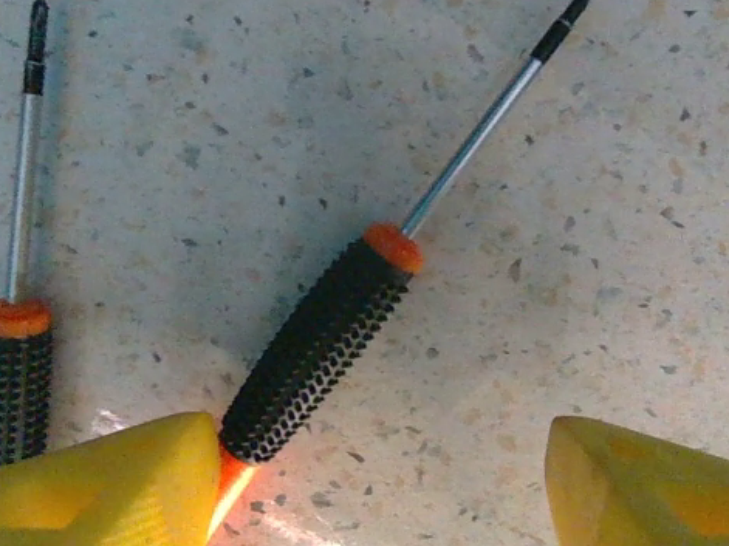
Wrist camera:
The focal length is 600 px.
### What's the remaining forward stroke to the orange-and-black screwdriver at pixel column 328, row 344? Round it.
1cm

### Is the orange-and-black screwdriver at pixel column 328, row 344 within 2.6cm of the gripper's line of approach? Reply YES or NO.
YES

